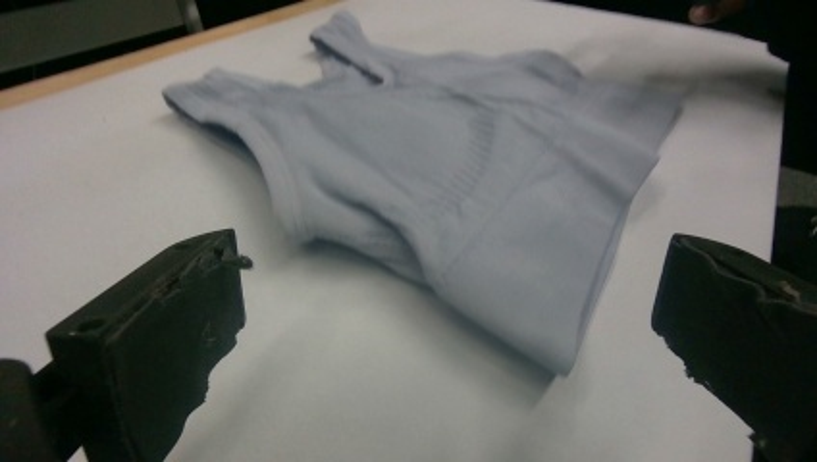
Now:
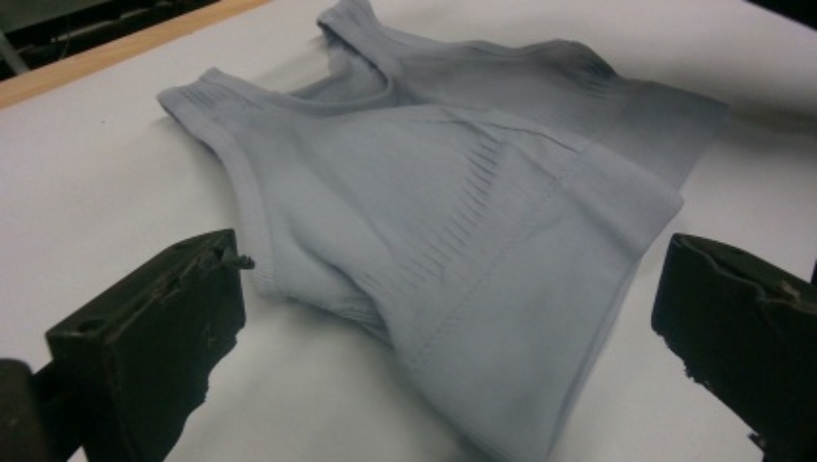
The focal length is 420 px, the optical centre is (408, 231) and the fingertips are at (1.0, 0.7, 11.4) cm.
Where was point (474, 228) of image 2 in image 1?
[482, 176]
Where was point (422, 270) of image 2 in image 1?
[440, 207]
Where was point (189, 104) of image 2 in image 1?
[195, 97]
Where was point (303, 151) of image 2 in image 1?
[316, 120]
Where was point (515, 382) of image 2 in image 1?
[537, 294]
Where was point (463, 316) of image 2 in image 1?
[482, 242]
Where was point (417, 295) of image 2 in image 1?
[438, 225]
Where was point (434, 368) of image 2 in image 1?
[464, 280]
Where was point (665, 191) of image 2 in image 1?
[643, 148]
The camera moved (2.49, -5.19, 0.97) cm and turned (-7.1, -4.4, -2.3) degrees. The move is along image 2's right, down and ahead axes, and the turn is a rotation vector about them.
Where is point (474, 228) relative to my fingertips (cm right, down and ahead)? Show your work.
Same point in image 1: (482, 176)
Lens distortion: small
Corrected for the turn = (482, 176) rotated by (7.1, 4.4, 2.3) degrees = (521, 124)
Disparity in y = 124 - 228 = -104 px
Pixels from centre = 124 - 231 = -107 px
Depth = (focal length · move down - pixels from centre · move ahead) / disparity = (420 · (-5.19) - (-107) · 0.97) / (-104) = (-2179.8 - (-103.79)) / (-104) = -2076.01 / (-104) = 20.0 cm
Right of the camera = (x - centre x) · depth / focal length = (474 - 408) · 20.0 / 420 = 3.1 cm
Down from the camera = (y - centre y) · depth / focal length = (228 - 231) · 20.0 / 420 = -0.1 cm
Offset = (right, down, depth) - fingertips = (3.1, -0.1, 20.0) - (1.0, 0.7, 11.4) = (2.1, -0.8, 8.6) cm
Is that point where the fingertips would close? no
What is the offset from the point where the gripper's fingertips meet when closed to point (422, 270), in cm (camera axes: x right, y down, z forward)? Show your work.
Same point in image 1: (440, 207)
Lens distortion: small
Corrected for the turn = (440, 207) rotated by (7.1, 4.4, 2.3) degrees = (475, 156)
Disparity in y = 156 - 270 = -114 px
Pixels from centre = 156 - 231 = -75 px
Depth = (focal length · move down - pixels from centre · move ahead) / disparity = (420 · (-5.19) - (-75) · 0.97) / (-114) = (-2179.8 - (-72.75)) / (-114) = -2107.05 / (-114) = 18.5 cm
Right of the camera = (x - centre x) · depth / focal length = (422 - 408) · 18.5 / 420 = 0.6 cm
Down from the camera = (y - centre y) · depth / focal length = (270 - 231) · 18.5 / 420 = 1.7 cm
Offset = (right, down, depth) - fingertips = (0.6, 1.7, 18.5) - (1.0, 0.7, 11.4) = (-0.4, 1.0, 7.1) cm
Is that point where the fingertips would close? no
